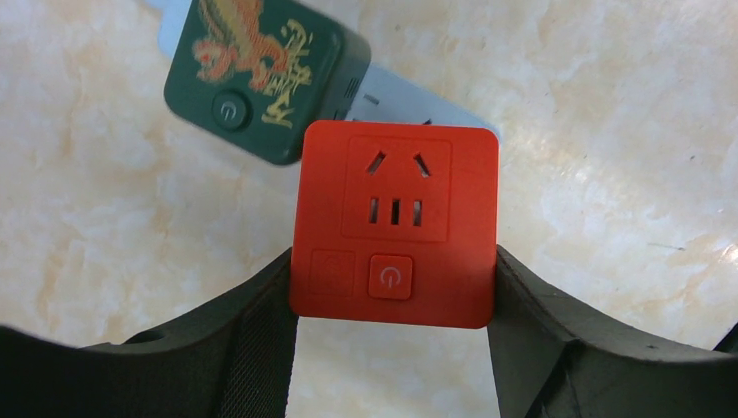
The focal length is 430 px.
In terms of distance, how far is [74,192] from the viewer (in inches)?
10.98

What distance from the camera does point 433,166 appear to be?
12.7 centimetres

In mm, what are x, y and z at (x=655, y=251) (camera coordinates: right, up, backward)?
(157, -23, -227)

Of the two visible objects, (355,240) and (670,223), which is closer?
(355,240)

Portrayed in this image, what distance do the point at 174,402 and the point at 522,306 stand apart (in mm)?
73

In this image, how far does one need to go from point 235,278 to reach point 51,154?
13.5cm

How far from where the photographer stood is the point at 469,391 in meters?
0.269

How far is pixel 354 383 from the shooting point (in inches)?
11.06

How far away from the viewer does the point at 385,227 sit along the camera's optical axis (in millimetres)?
125

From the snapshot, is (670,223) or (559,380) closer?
(559,380)

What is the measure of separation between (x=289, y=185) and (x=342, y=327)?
0.094 meters

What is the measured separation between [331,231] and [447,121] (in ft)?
0.402

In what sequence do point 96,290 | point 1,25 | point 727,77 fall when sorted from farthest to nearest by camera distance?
point 96,290 → point 1,25 → point 727,77

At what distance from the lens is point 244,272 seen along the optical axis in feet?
0.895

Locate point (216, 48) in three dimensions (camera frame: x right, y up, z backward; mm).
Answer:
(-53, 56, -152)

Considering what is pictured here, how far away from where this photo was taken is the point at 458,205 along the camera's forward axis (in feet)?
0.408

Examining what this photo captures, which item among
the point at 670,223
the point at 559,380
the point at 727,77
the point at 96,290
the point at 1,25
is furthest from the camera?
the point at 96,290

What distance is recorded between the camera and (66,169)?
0.275 m

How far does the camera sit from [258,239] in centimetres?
26.5

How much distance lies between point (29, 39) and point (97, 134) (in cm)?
6.3

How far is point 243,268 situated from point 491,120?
0.172m

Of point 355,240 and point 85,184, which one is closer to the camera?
point 355,240

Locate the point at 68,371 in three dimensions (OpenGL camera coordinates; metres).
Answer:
(-0.031, -0.017, -0.046)
